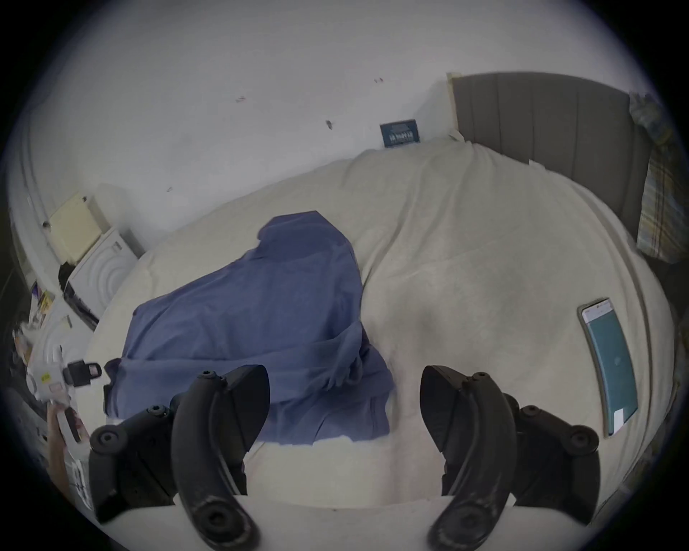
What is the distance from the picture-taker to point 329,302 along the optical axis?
238mm

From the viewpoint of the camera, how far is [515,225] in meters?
0.238

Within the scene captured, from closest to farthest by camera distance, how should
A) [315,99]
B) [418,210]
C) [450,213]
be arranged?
[450,213]
[418,210]
[315,99]

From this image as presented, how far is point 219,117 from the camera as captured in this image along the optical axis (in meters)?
0.655

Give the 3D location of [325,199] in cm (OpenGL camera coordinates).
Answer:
(-4.8, 19.1, -49.2)

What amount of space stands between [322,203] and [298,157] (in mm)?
560

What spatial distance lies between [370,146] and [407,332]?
926mm

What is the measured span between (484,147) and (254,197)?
92.8 cm

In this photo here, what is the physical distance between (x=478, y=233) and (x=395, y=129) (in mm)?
816

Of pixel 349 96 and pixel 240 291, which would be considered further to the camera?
pixel 349 96

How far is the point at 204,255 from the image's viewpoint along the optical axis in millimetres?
492

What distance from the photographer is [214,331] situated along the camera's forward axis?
10.22 inches

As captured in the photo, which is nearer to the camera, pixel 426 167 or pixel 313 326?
pixel 313 326

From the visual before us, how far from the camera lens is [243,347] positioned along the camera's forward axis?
0.234m

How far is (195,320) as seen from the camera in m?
0.288

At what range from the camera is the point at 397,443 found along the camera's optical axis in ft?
0.428

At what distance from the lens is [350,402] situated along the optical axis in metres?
0.153

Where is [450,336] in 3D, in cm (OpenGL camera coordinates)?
(10.6, -6.1, -18.1)

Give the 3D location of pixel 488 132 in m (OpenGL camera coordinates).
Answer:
(0.510, 0.505, -0.483)

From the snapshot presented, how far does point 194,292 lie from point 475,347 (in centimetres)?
48.1

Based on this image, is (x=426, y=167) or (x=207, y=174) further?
(x=207, y=174)

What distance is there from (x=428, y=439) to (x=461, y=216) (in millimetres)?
306

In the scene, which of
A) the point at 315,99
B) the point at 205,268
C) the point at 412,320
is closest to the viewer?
the point at 412,320
